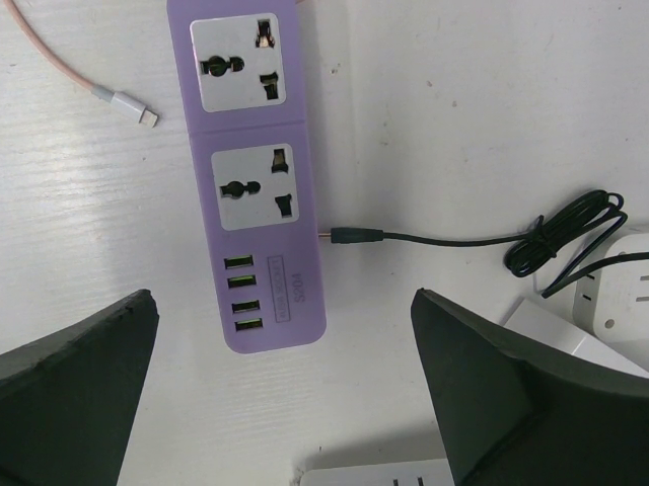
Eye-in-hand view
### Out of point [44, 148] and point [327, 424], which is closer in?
point [44, 148]

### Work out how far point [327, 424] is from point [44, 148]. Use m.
0.207

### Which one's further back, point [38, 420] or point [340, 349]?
point [340, 349]

